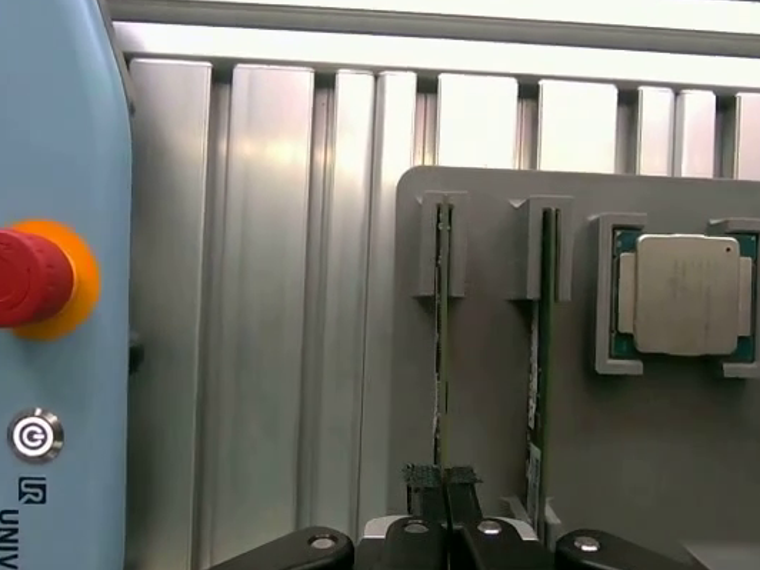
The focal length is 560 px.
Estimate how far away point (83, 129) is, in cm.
17.6
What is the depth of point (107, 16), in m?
0.189
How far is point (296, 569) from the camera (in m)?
0.091
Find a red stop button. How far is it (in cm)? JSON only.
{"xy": [16, 273], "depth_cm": 15.7}
